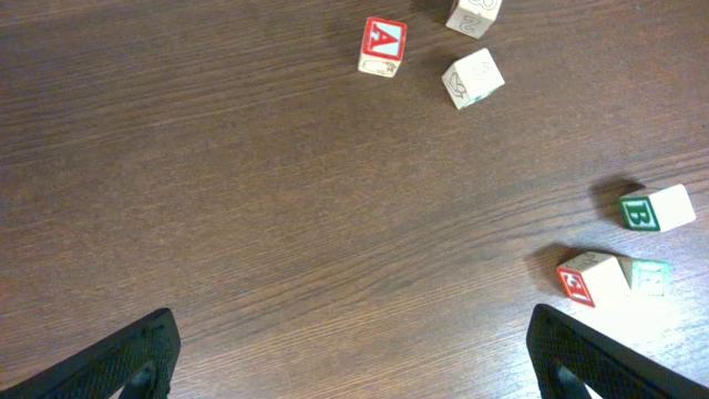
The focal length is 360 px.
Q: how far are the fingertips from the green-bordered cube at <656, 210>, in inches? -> Roughly 11.5 in
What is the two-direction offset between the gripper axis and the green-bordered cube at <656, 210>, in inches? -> Right by 9.1 in / down by 2.1 in
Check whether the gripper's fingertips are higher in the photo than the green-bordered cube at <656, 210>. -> No
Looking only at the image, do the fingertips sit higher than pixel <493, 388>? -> Yes
